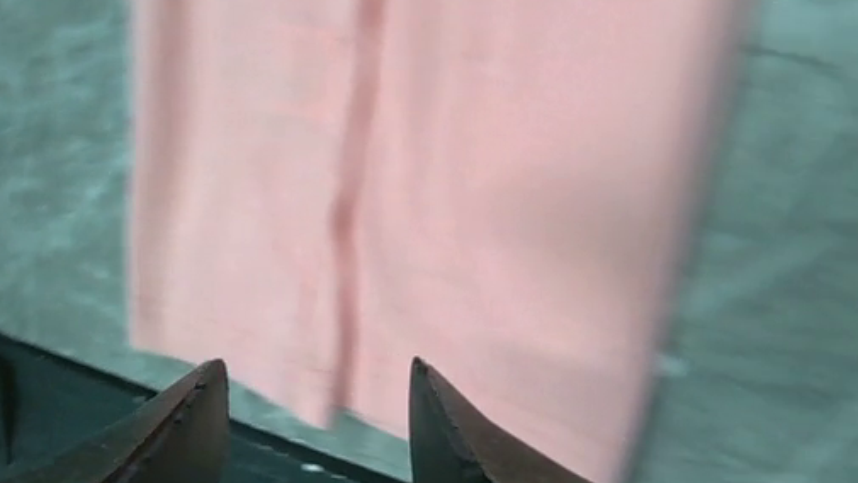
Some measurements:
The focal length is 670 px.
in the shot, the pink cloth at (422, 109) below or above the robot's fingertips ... above
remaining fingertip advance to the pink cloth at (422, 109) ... 111 millimetres
